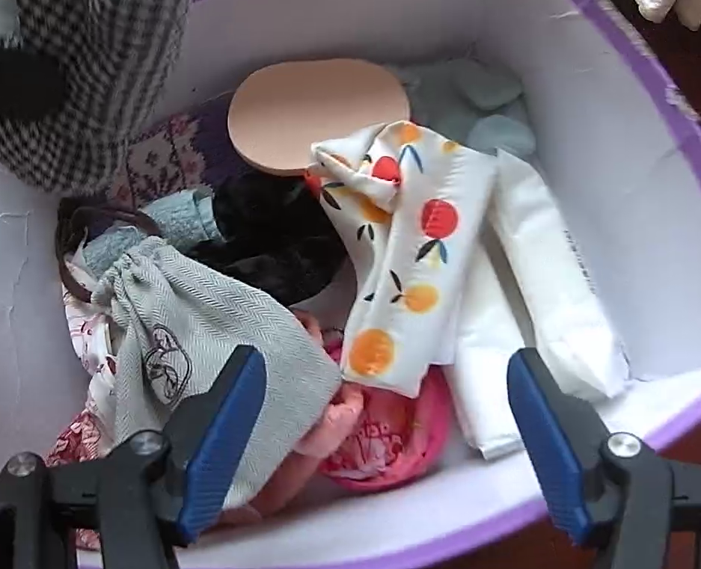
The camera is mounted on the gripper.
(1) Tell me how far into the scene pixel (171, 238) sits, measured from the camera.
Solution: Approximately 9.3 inches
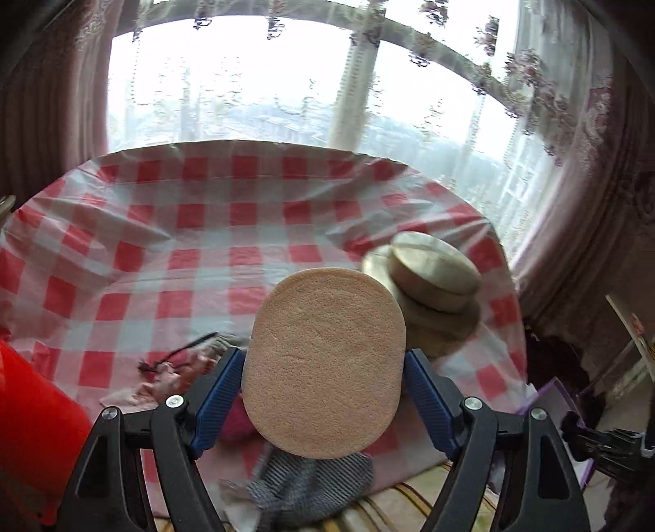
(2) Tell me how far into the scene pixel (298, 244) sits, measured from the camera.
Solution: Approximately 19.4 inches
